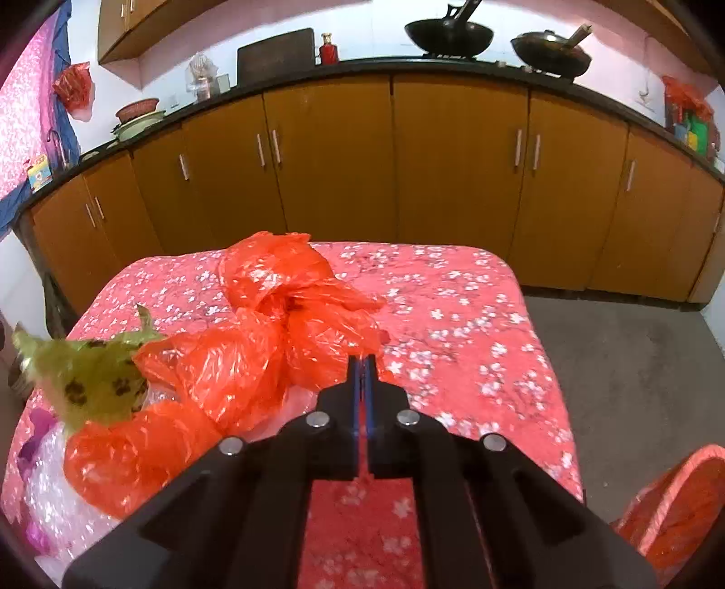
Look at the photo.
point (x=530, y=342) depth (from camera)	179 millimeters.
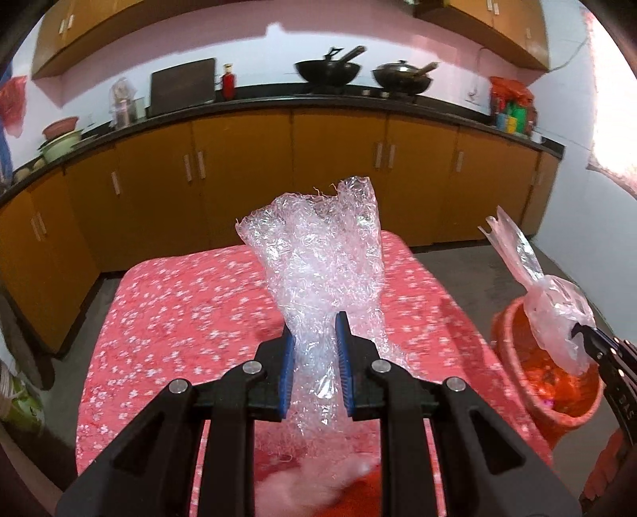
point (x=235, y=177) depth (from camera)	885 millimeters.
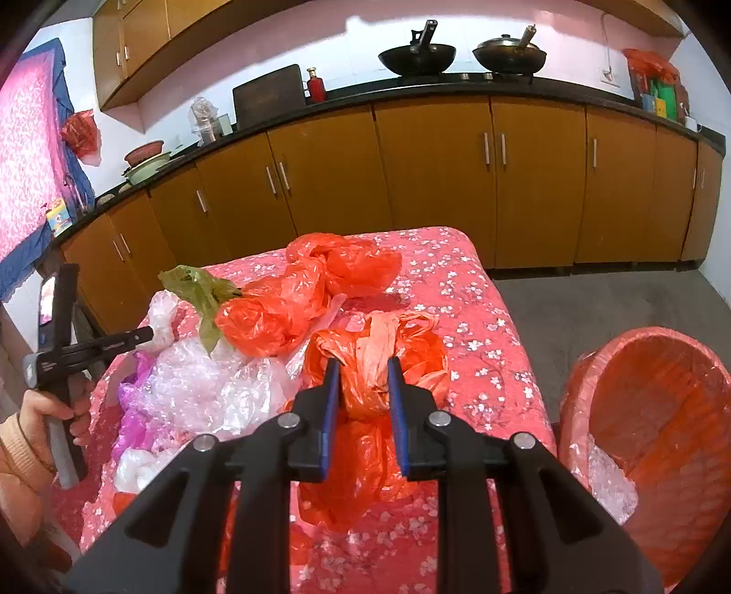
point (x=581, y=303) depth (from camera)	858 millimeters.
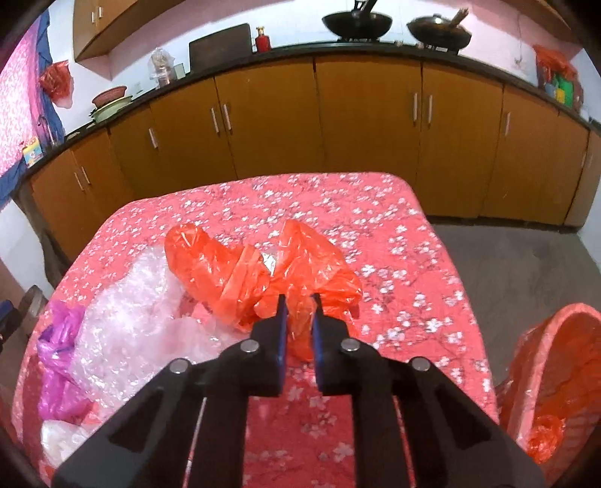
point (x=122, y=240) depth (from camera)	284 millimeters.
